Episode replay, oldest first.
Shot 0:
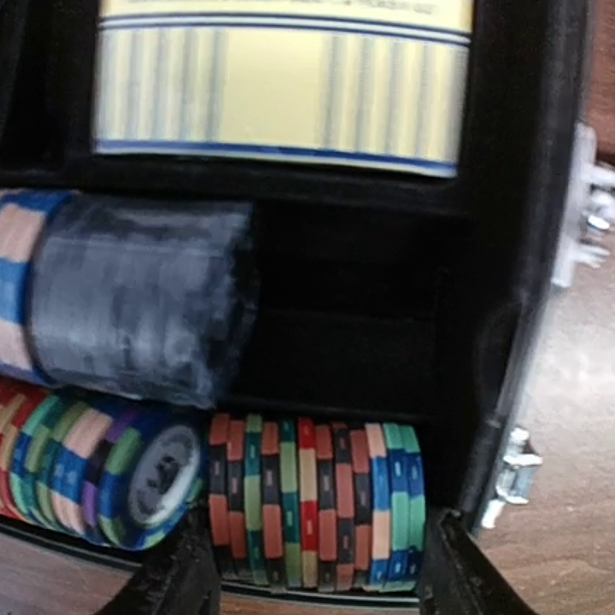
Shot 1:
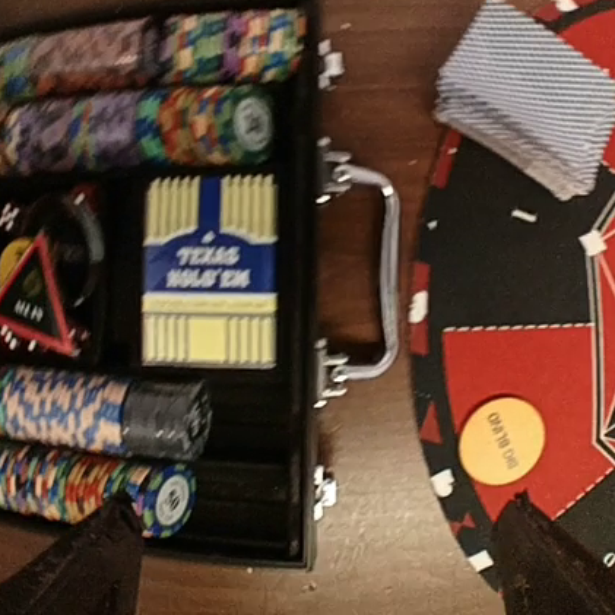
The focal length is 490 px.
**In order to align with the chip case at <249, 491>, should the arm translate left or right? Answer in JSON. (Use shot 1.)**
{"result": "left"}

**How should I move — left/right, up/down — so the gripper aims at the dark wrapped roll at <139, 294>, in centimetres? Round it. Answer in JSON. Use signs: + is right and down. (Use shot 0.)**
{"right_cm": -3, "down_cm": -5}

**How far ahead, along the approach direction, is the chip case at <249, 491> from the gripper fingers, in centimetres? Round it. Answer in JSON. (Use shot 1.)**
{"result_cm": 11}

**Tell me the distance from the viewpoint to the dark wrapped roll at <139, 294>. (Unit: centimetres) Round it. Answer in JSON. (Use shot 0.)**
{"result_cm": 7}

